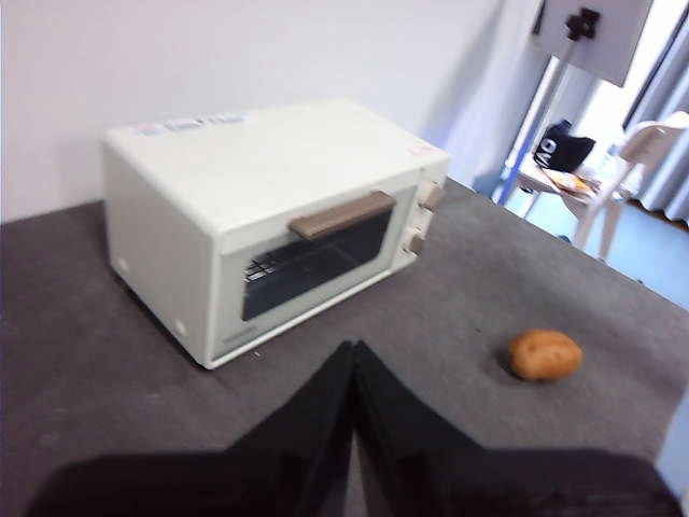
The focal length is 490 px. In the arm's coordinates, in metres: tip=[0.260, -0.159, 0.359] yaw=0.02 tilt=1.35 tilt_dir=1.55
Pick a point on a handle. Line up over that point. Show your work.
Handle: pixel (314, 226)
Going straight down, the gripper lands: below the picture
Offset right in the picture ≈ -0.012 m
Offset up in the picture ≈ 0.312 m
Picture right, in the arm's axes = (cos(yaw), sin(yaw)) = (cos(0.02), sin(0.02)) = (1.000, 0.020)
Picture up, in the arm's axes = (-sin(yaw), cos(yaw)) = (-0.020, 1.000)
Move = offset right × picture right + offset up × picture up = -0.012 × (1.000, 0.020) + 0.312 × (-0.020, 1.000) = (-0.018, 0.312) m
Goal = tip + move = (0.260, -0.159) + (-0.018, 0.312) = (0.242, 0.153) m
Distance to move = √((-0.018)² + 0.312²) = 0.313 m
Lined up already (within 0.02 m)? 0.313 ≥ 0.02, so no
